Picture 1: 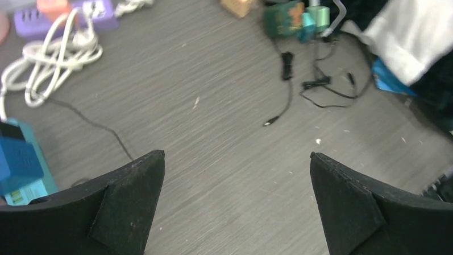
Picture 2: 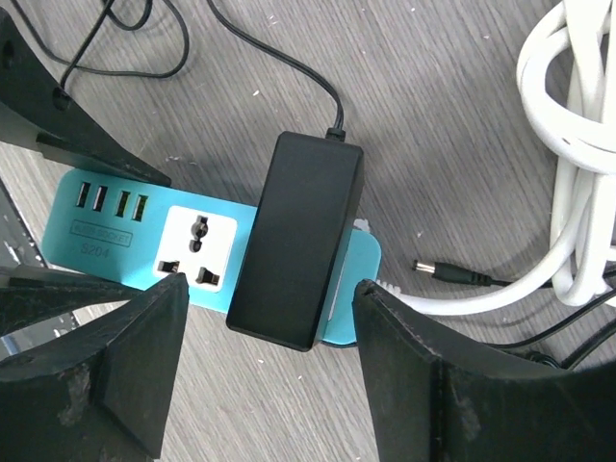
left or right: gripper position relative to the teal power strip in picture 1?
Right
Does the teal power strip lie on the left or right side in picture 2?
Left
